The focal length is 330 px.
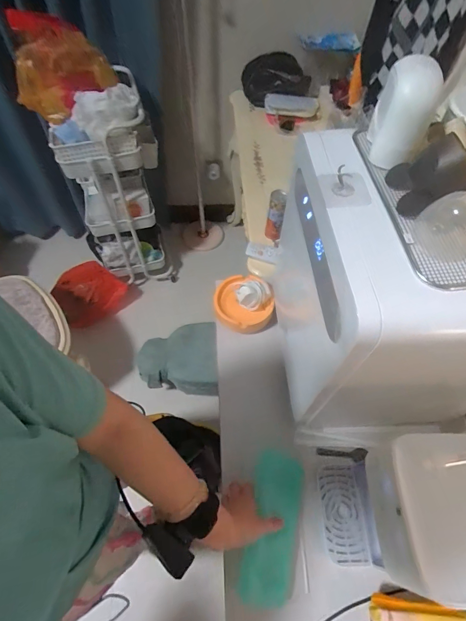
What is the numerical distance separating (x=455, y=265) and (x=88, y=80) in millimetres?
1067

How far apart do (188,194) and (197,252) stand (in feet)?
0.969

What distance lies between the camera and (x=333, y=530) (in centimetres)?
56.7

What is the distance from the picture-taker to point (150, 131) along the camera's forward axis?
1.087 m

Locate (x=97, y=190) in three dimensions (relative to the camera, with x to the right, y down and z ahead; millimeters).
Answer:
(-500, -444, 1224)

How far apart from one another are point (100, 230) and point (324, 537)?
47.07 inches

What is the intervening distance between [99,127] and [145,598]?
56.90 inches

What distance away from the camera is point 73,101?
90.6 cm

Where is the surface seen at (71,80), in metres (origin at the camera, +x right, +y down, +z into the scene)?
(-0.456, -0.650, 0.933)

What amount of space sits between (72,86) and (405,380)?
114.1cm

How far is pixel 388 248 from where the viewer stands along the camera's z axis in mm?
354

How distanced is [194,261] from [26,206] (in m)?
0.787

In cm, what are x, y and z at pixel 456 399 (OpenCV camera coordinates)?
(35.1, 14.0, 51.9)

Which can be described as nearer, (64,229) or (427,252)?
(427,252)

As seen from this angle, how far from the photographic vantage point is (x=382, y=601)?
0.503 meters

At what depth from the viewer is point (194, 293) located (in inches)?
65.76

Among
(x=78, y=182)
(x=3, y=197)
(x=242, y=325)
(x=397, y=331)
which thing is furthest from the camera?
(x=3, y=197)

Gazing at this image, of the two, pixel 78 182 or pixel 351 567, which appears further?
pixel 78 182

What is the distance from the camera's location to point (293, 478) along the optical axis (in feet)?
1.884

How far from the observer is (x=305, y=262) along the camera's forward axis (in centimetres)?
82.9

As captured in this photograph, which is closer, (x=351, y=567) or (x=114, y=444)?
(x=114, y=444)

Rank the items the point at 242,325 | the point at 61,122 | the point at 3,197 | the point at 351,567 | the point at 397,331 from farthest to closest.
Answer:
1. the point at 3,197
2. the point at 61,122
3. the point at 242,325
4. the point at 351,567
5. the point at 397,331

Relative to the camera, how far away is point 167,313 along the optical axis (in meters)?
1.717
